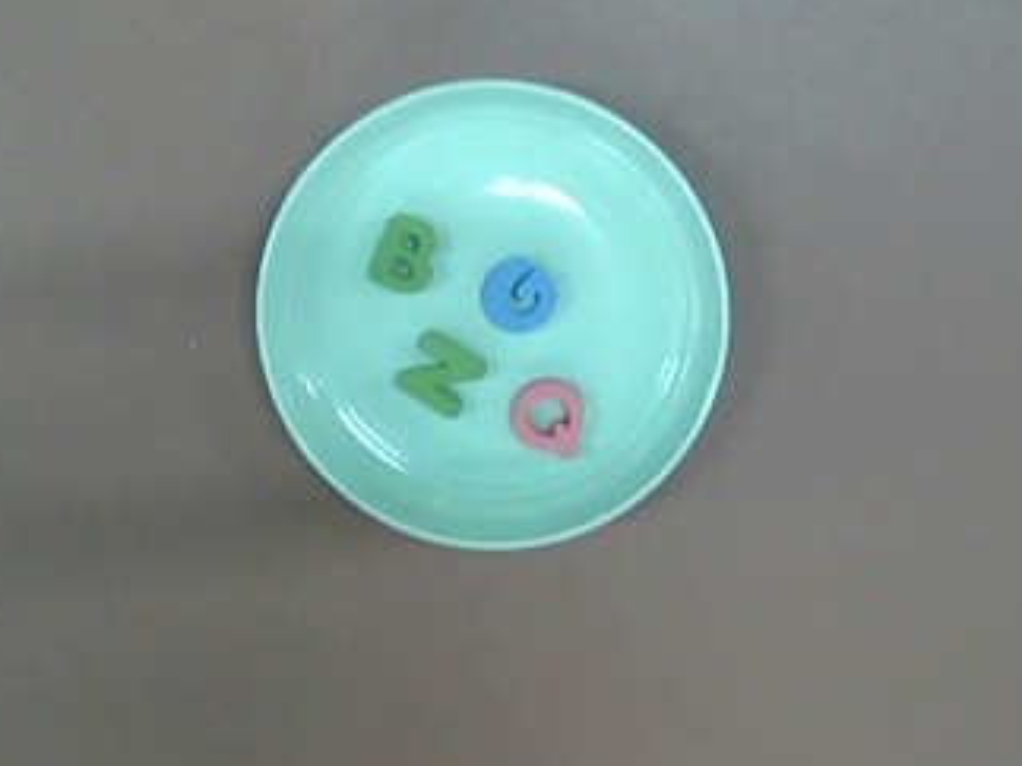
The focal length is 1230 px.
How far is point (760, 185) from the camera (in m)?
0.524
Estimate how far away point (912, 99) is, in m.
0.516
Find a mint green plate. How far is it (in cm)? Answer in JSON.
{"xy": [492, 289], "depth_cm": 52.6}
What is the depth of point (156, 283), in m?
0.531
